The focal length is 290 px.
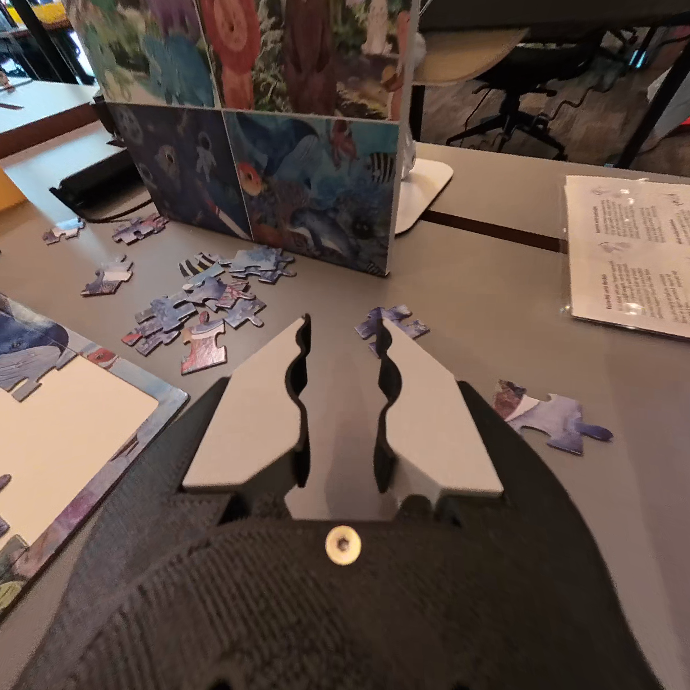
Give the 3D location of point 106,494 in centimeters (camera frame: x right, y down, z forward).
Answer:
(-14.2, 8.9, 17.2)

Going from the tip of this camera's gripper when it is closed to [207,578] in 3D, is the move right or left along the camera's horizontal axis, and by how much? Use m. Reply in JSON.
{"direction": "left", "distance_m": 0.022}

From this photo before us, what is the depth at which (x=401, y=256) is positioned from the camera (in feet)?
0.90

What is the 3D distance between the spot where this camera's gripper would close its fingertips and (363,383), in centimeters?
6.2

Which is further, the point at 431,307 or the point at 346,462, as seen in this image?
the point at 431,307

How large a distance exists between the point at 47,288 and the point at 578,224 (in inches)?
20.71

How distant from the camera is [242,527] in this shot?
0.05 m

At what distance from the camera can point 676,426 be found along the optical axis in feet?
0.53

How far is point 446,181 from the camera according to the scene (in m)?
0.34

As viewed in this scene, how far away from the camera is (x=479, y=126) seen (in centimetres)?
173.4

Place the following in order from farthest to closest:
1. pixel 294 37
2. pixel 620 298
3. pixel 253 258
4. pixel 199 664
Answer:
pixel 253 258 > pixel 620 298 > pixel 294 37 > pixel 199 664

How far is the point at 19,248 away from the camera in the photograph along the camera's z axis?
347 mm

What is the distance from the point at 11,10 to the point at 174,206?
492.0 cm

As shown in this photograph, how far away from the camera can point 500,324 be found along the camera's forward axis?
0.22 m

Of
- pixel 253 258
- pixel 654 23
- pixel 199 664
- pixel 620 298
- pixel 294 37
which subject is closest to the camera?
pixel 199 664

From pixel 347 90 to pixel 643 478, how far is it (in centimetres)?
27.6

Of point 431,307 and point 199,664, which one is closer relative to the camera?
point 199,664

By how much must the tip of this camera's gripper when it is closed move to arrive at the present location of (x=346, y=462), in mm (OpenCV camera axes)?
(1, 83, 16)

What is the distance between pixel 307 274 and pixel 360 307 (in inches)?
2.64

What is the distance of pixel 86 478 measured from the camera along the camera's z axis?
0.582 ft

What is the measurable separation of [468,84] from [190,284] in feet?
11.87

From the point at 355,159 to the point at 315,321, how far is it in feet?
0.40

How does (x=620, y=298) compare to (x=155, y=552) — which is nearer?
(x=155, y=552)

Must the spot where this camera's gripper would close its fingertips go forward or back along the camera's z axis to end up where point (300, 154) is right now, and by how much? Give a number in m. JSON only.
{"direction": "forward", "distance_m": 0.069}

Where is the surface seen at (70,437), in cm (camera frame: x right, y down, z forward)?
(-18.5, 6.2, 19.5)

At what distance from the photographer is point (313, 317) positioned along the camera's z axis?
0.24 metres

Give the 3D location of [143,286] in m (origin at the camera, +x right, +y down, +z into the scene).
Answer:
(-0.197, -0.057, 0.284)
